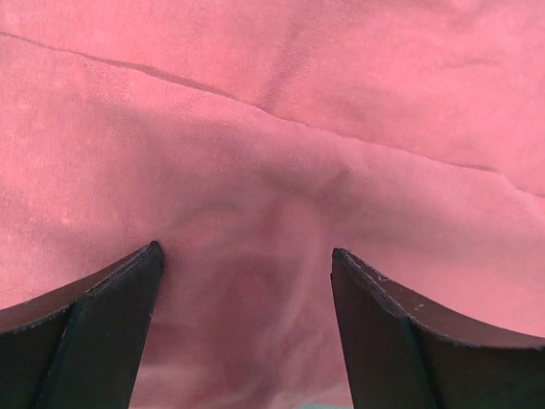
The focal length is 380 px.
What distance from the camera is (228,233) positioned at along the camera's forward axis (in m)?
0.146

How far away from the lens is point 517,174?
17.6 centimetres

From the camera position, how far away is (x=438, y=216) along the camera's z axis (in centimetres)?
16.1

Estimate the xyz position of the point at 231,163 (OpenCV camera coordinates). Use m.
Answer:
(-0.015, -0.015, 0.139)

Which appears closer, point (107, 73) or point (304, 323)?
point (107, 73)

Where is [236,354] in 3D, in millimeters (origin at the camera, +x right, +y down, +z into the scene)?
(-15, 63, 155)

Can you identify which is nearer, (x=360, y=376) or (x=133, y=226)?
(x=360, y=376)

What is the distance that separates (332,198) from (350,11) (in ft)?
0.238

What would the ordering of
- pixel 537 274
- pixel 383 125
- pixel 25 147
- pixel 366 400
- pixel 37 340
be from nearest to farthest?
pixel 37 340 < pixel 366 400 < pixel 25 147 < pixel 383 125 < pixel 537 274

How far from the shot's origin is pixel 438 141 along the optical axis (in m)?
0.165

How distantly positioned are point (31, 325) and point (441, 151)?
0.529ft

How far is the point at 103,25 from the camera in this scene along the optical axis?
0.127m

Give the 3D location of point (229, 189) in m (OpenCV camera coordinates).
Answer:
(-0.016, -0.006, 0.141)

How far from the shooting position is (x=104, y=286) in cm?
9.8

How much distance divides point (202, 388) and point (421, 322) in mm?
113

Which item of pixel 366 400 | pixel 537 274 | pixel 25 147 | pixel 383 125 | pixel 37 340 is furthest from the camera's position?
pixel 537 274

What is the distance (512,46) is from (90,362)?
0.201 meters

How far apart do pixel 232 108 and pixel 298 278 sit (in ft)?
0.243

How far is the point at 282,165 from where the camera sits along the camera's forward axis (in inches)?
5.61

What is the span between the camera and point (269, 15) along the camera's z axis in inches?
5.47

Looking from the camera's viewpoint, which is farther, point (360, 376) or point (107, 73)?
point (107, 73)

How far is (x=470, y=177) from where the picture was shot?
0.167m

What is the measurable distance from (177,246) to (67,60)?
0.248 ft
